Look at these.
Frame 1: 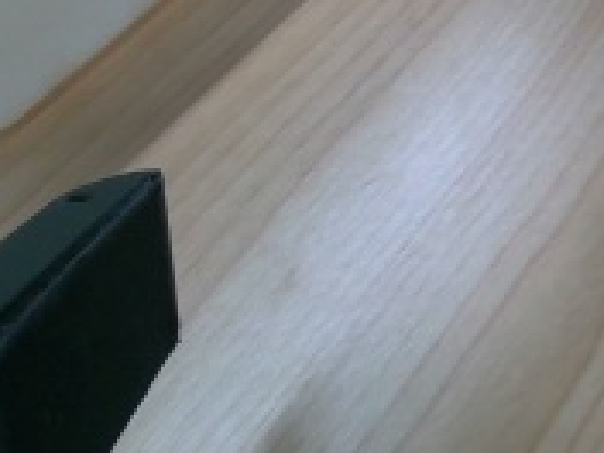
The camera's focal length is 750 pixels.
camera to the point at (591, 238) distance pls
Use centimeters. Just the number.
14.4
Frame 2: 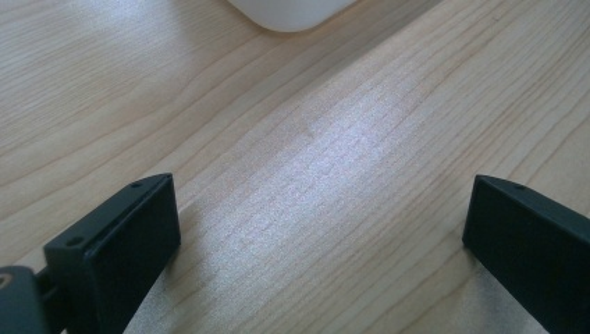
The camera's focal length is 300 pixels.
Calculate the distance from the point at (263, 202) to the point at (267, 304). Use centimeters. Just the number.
3.3
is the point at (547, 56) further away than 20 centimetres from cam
no
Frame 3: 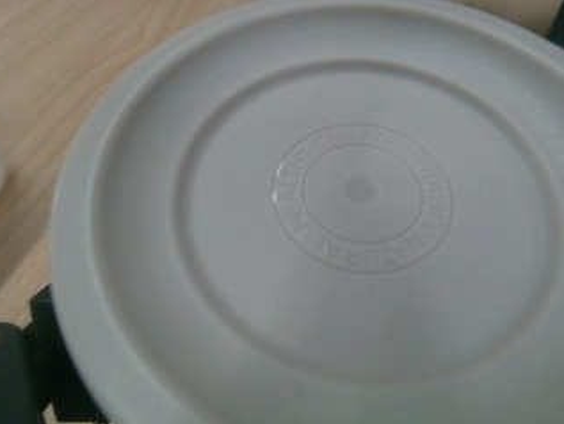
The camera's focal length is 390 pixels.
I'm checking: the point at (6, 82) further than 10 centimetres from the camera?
yes
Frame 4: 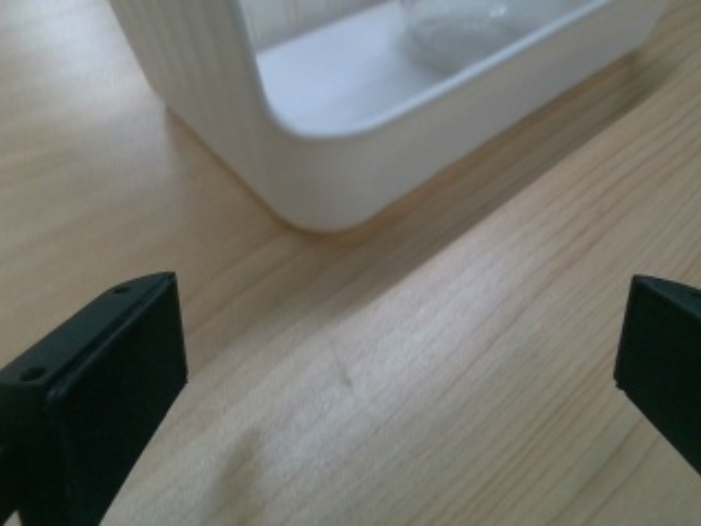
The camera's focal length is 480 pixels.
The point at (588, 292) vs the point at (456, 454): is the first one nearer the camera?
no
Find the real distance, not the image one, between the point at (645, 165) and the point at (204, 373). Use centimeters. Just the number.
18.4
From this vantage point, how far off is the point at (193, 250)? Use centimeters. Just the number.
16.5
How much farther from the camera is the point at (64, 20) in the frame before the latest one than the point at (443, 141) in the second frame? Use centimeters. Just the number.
11.9
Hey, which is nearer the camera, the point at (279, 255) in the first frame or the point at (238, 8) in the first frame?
point at (279, 255) in the first frame
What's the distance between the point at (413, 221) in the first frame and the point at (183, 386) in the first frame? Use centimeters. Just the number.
5.3
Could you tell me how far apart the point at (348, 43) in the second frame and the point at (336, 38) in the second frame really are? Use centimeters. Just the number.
0.7
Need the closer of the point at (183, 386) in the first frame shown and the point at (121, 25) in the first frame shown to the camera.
point at (183, 386) in the first frame shown
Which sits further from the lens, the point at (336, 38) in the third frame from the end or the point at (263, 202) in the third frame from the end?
point at (336, 38) in the third frame from the end
